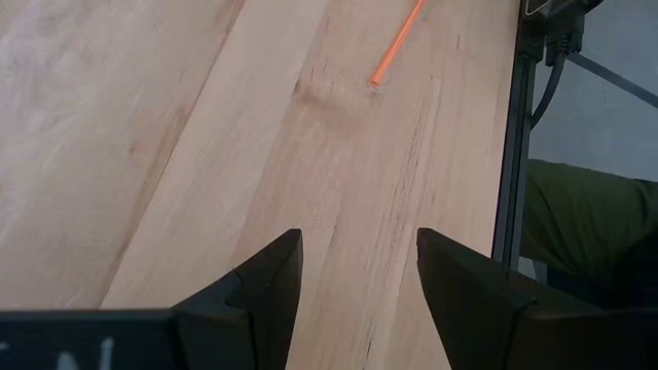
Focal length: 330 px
Prompt: Distance to pixel (x=246, y=62) exceeds distance to pixel (x=109, y=253) by how much? (Unit: meters)
Response: 0.04

Prompt: From the viewpoint of this shot, is pixel (x=62, y=77) under 0.1 m away? Write 1 for yes and 0 for no.
Response: 0

Prompt: Distance from camera to pixel (x=453, y=49) minus distance to pixel (x=276, y=219): what is it? (Unit: meters)
Response: 0.07

Prompt: Give me the direct distance from pixel (x=62, y=77) to pixel (x=109, y=253). (Unit: meters)
Response: 0.09

Prompt: Camera distance of pixel (x=131, y=122)? (Unit: meters)
Response: 0.17

Prompt: I want to know how far pixel (x=181, y=184) is from the camera. (Unit: meters)
Response: 0.17

Prompt: Determine the distance from pixel (x=131, y=122) to pixel (x=276, y=219). (Unit: meters)
Response: 0.09

Prompt: How far do you reckon pixel (x=181, y=184) is from pixel (x=453, y=49)? (Unit: meters)
Response: 0.21

